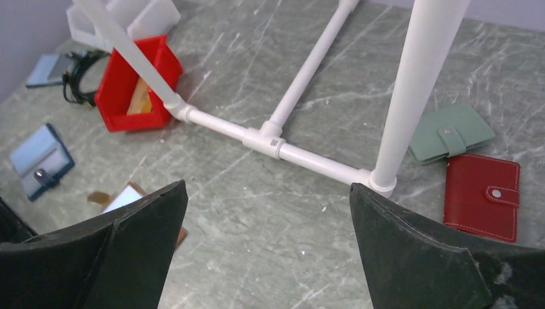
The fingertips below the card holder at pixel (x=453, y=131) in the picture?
yes
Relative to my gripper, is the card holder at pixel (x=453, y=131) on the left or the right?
right
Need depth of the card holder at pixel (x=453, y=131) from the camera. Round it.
38 centimetres
